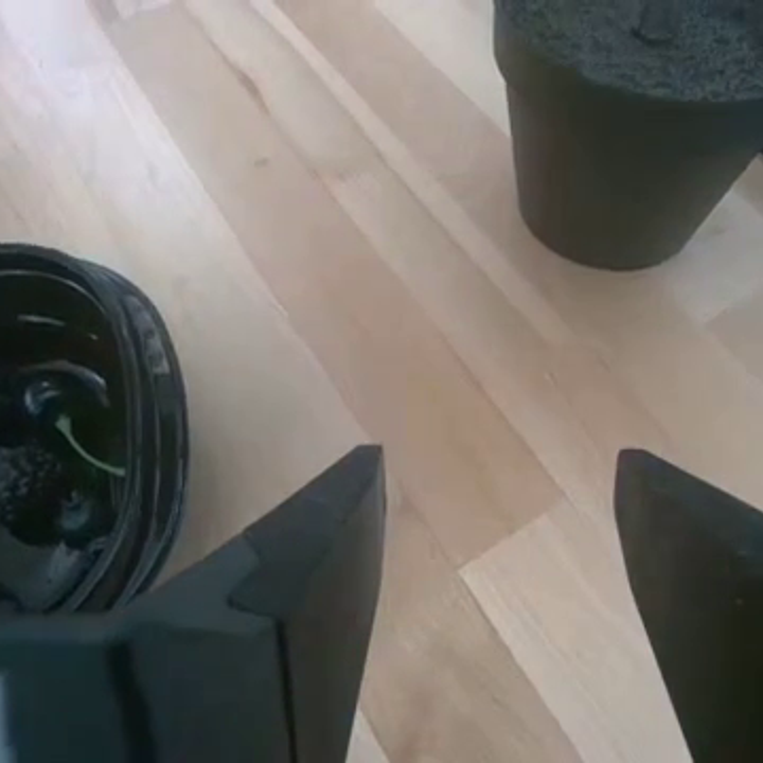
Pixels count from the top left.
Is the gripper going to be short of the dark plant pot located at (632, 157) even after moving 6.4 centimetres in the direction it points? Return a boolean.
True
If the end effector should aim straight at the dark plant pot located at (632, 157), what in-plane move is needed? Roughly is fine.
5 centimetres to the right and 5 centimetres up, roughly.
